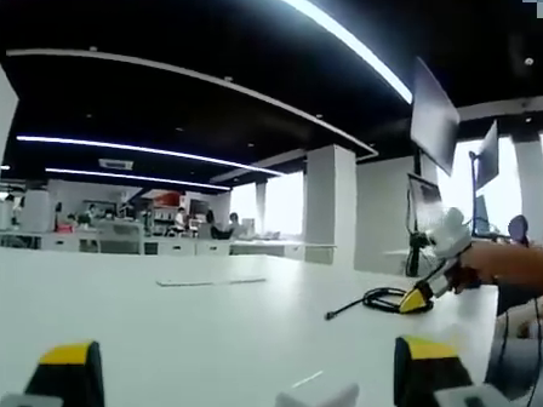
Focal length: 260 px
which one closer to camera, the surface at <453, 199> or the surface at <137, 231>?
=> The surface at <137, 231>.
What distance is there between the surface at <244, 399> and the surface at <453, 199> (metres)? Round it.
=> 4.8 m.
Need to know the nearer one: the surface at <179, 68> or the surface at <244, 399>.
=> The surface at <244, 399>.
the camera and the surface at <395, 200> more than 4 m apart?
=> Yes.
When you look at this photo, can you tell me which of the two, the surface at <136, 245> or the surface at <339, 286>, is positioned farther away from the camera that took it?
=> The surface at <136, 245>.
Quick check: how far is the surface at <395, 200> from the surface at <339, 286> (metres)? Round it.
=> 5.2 m.
